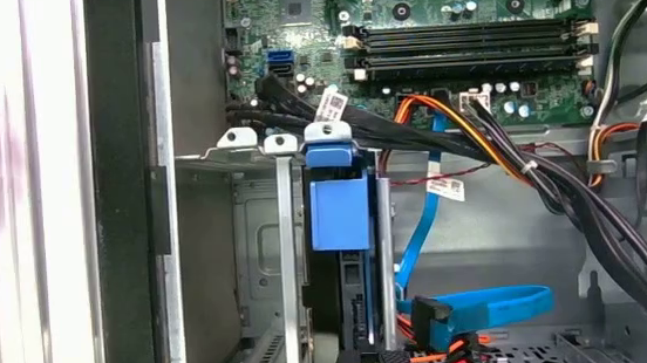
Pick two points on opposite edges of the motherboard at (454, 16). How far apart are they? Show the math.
True span ≈ 24.3 cm
Endpoints: (226, 16), (591, 16)
Apparent span = 591 - 226 = 365 px
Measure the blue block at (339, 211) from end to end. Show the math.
True span ≈ 2.6 cm
Endpoints: (337, 181), (342, 250)
Apparent span = √((342 - 337)² + (250 - 181)²) = 69 px
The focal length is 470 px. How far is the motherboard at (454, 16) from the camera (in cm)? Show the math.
Distance = focal length · true span / apparent span = 470 · 24.3 / 365 = 31.3 cm
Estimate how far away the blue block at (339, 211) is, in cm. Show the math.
Distance = focal length · true span / apparent span = 470 · 2.6 / 69 = 17.7 cm
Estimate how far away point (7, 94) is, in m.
0.345
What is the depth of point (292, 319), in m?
0.178
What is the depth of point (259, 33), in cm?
31.4
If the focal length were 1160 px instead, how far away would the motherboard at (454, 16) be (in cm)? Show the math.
Distance = focal length · true span / apparent span = 1160 · 24.3 / 365 = 77.2 cm
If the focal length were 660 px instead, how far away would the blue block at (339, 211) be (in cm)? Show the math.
Distance = focal length · true span / apparent span = 660 · 2.6 / 69 = 24.9 cm
